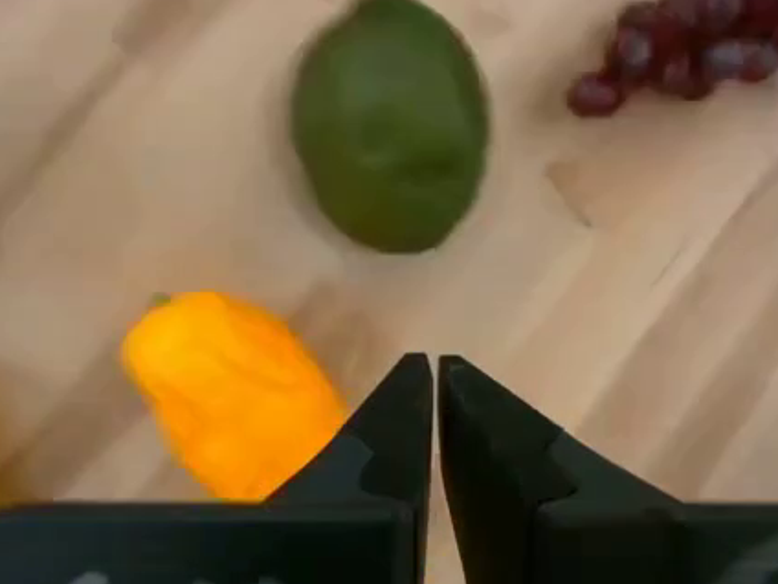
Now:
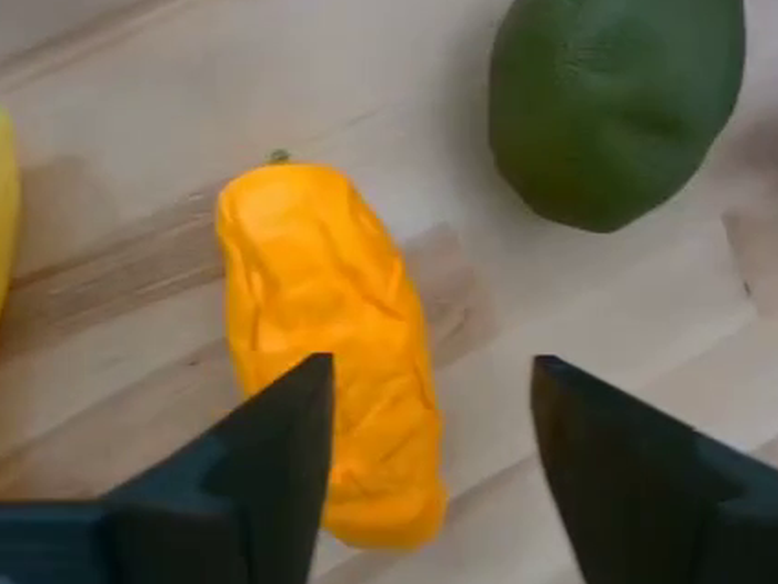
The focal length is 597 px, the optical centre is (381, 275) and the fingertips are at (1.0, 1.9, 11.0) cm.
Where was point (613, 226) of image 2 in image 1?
[440, 241]
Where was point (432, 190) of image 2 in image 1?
[300, 249]
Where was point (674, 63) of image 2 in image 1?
[422, 120]
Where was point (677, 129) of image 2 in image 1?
[449, 164]
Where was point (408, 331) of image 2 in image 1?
[313, 396]
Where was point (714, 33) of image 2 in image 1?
[444, 85]
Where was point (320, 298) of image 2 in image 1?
[231, 402]
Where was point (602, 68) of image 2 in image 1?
[368, 149]
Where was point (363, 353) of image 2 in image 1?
[282, 428]
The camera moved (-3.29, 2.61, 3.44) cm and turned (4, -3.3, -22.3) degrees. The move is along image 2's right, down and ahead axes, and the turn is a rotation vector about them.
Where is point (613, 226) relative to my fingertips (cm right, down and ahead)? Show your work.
Match in image 1: (440, 241)
Lens distortion: small
Corrected for the turn = (440, 241) rotated by (-4, 3.3, 22.3) degrees = (475, 313)
Shift in x = 475 - 613 = -138 px
Pixels from centre = 475 - 381 = 94 px
Depth = (focal length · move right - pixels from centre · move ahead) / shift = (597 · (-3.29) - 94 · 3.44) / (-138) = (-1964.13 - 323.36) / (-138) = -2287.49 / (-138) = 16.6 cm
Right of the camera = (x - centre x) · depth / focal length = (613 - 381) · 16.6 / 597 = 6.5 cm
Down from the camera = (y - centre y) · depth / focal length = (226 - 275) · 16.6 / 597 = -1.4 cm
Offset = (right, down, depth) - fingertips = (6.5, -1.4, 16.6) - (1.0, 1.9, 11.0) = (5.5, -3.3, 5.6) cm
Between the fingers? no
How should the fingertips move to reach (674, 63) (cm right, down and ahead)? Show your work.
Match in image 1: (422, 120)
Lens distortion: small
Corrected for the turn = (422, 120) rotated by (-4, 3.3, 22.3) degrees = (503, 195)
Shift in x = 503 - 674 = -171 px
Pixels from centre = 503 - 381 = 122 px
Depth = (focal length · move right - pixels from centre · move ahead) / shift = (597 · (-3.29) - 122 · 3.44) / (-171) = (-1964.13 - 419.68) / (-171) = -2383.81 / (-171) = 13.9 cm
Right of the camera = (x - centre x) · depth / focal length = (674 - 381) · 13.9 / 597 = 6.8 cm
Down from the camera = (y - centre y) · depth / focal length = (63 - 275) · 13.9 / 597 = -4.9 cm
Offset = (right, down, depth) - fingertips = (6.8, -4.9, 13.9) - (1.0, 1.9, 11.0) = (5.8, -6.8, 2.9) cm
Between the fingers? no
